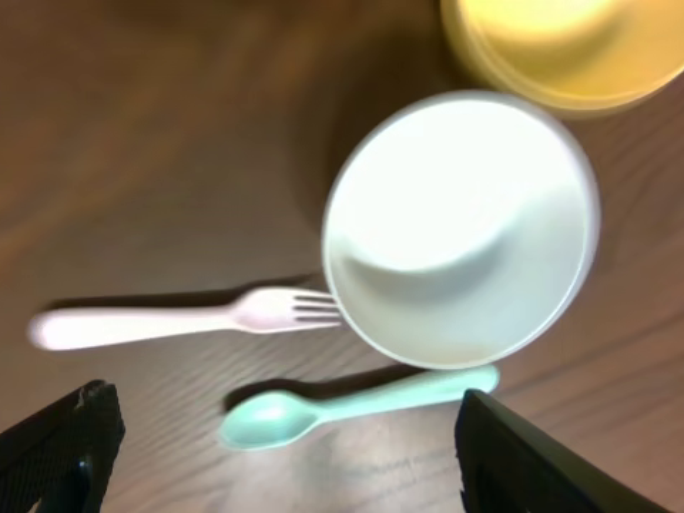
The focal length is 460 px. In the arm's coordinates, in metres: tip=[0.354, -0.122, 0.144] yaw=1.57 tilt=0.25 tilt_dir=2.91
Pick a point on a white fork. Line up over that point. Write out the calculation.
White fork: pixel (275, 308)
Going straight down, the gripper lands at: (266, 267)
Error right in the picture: about 0.005 m
Error up in the picture: about -0.021 m
Picture right, in the arm's axes = (cos(yaw), sin(yaw)) = (cos(1.57), sin(1.57)) = (0.001, 1.000)
Picture up, in the arm's axes = (-sin(yaw), cos(yaw)) = (-1.000, 0.001)
Move = error right * picture right + error up * picture up = 0.005 * (0.001, 1.000) + (-0.021) * (-1.000, 0.001) = (0.021, 0.005) m
Target = tip + move = (0.354, -0.122) + (0.021, 0.005) = (0.375, -0.117) m
Distance to move = sqrt(0.021^2 + 0.005^2) = 0.022 m
Lined up before the move (within 0.02 m)? 0.022 >= 0.02, so no
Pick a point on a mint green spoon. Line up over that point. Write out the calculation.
Mint green spoon: pixel (272, 419)
Going straight down, the gripper lands at: (266, 267)
Error right in the picture: about 0.004 m
Error up in the picture: about -0.086 m
Picture right, in the arm's axes = (cos(yaw), sin(yaw)) = (cos(1.57), sin(1.57)) = (0.001, 1.000)
Picture up, in the arm's axes = (-sin(yaw), cos(yaw)) = (-1.000, 0.001)
Move = error right * picture right + error up * picture up = 0.004 * (0.001, 1.000) + (-0.086) * (-1.000, 0.001) = (0.086, 0.004) m
Target = tip + move = (0.354, -0.122) + (0.086, 0.004) = (0.440, -0.118) m
Distance to move = sqrt(0.086^2 + 0.004^2) = 0.086 m
Lined up before the move (within 0.02 m)? 0.086 >= 0.02, so no
